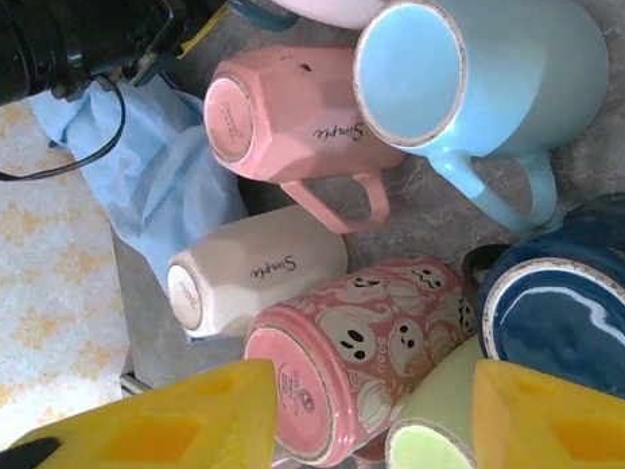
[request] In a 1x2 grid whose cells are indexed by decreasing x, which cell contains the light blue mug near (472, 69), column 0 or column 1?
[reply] column 0
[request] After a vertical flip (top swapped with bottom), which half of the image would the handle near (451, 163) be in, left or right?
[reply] right
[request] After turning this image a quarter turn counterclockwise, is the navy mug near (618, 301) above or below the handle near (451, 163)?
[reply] above
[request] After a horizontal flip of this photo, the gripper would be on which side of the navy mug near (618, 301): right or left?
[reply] right
